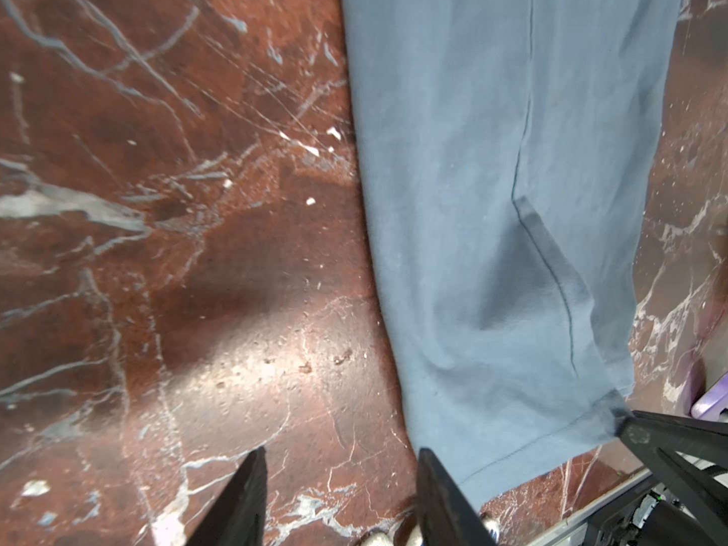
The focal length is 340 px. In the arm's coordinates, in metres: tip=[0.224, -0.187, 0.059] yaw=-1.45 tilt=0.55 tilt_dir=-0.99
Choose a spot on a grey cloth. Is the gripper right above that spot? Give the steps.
Grey cloth: at (508, 75)
Spot straight below the gripper: (275, 383)
Offset right in the image ≈ 0.116 m
Offset up in the image ≈ 0.120 m
Image right, in the arm's axes = (cos(yaw), sin(yaw)) = (cos(-1.45), sin(-1.45)) = (0.121, -0.993)
Image up, in the arm's axes = (-sin(yaw), cos(yaw)) = (0.993, 0.121)
Move = offset right * image right + offset up * image up = 0.116 * (0.121, -0.993) + 0.120 * (0.993, 0.121) = (0.133, -0.101) m
Goal = tip + move = (0.224, -0.187) + (0.133, -0.101) = (0.357, -0.288) m
Length of the move = sqrt(0.133^2 + (-0.101)^2) = 0.167 m
Lined up (within 0.02 m)? 0.167 >= 0.02, so no
